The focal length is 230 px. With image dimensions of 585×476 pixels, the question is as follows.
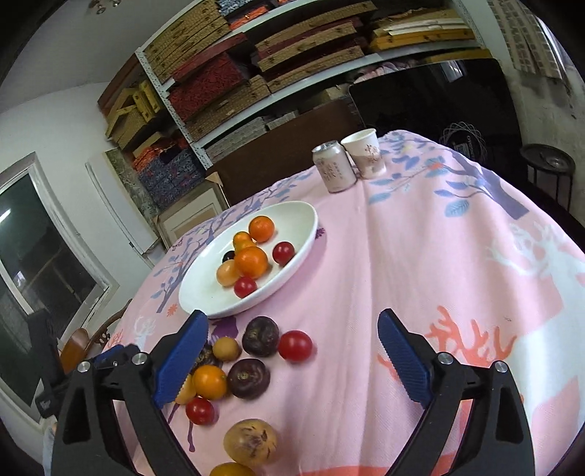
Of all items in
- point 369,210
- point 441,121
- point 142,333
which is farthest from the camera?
point 441,121

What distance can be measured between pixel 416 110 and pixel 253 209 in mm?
904

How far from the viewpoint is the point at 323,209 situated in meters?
0.392

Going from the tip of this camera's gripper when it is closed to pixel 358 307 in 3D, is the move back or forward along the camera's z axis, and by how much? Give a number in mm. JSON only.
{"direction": "forward", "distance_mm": 70}

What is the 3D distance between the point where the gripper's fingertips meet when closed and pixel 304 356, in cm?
7.0

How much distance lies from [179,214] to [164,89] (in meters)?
0.849

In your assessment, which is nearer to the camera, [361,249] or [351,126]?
[361,249]

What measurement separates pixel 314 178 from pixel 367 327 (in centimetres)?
42.6

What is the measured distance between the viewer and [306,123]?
101.7 centimetres

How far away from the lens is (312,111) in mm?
980

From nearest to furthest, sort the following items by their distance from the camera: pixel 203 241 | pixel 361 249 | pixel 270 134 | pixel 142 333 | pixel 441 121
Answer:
pixel 361 249, pixel 142 333, pixel 203 241, pixel 441 121, pixel 270 134

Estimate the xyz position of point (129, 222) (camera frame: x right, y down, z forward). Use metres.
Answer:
(-1.156, -0.193, 1.276)

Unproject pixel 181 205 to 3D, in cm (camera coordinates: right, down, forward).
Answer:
(-72.4, -29.0, 131.0)

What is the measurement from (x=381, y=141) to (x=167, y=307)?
2.155 ft

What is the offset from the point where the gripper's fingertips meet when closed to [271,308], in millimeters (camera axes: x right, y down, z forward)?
(-27, 31, 129)

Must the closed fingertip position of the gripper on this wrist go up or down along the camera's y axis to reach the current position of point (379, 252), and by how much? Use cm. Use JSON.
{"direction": "up", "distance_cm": 3.4}

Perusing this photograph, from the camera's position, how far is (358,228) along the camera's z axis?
297 mm

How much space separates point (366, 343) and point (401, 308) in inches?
1.61

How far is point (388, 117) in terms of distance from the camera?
33.41 inches

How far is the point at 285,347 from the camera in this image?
0.179 m

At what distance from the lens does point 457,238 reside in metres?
0.182

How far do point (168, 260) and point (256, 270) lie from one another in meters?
0.482

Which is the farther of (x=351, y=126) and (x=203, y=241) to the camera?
(x=351, y=126)

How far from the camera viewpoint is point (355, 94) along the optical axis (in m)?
0.825

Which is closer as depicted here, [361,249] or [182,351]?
[182,351]

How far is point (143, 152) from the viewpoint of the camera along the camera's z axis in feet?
4.169

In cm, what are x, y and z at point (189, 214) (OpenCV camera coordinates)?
(-67.7, -23.3, 133.5)
